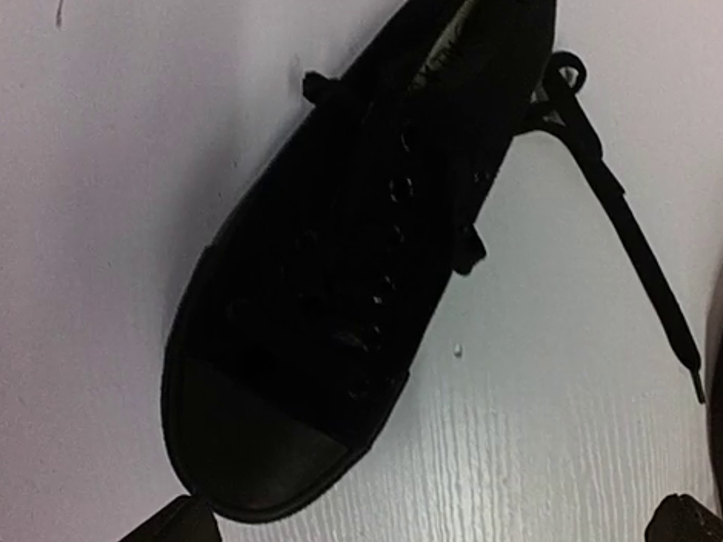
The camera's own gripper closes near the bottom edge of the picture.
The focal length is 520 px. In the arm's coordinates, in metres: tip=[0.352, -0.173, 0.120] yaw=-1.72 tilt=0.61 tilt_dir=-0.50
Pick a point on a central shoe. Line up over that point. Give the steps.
Central shoe: at (314, 294)
Spot straight below the gripper: (382, 438)
Gap right in the image ≈ -0.024 m
Gap up in the image ≈ 0.051 m
Image right, in the arm's axes = (cos(yaw), sin(yaw)) = (cos(-1.72), sin(-1.72)) = (-0.149, -0.989)
Image up, in the arm's axes = (-sin(yaw), cos(yaw)) = (0.989, -0.149)
Move = gap right × image right + gap up × image up = -0.024 × (-0.149, -0.989) + 0.051 × (0.989, -0.149) = (0.054, 0.016) m
Target = tip + move = (0.352, -0.173) + (0.054, 0.016) = (0.406, -0.157) m
Length of the move = √(0.054² + 0.016²) = 0.056 m
Lined up already (within 0.02 m)? 0.056 ≥ 0.02, so no
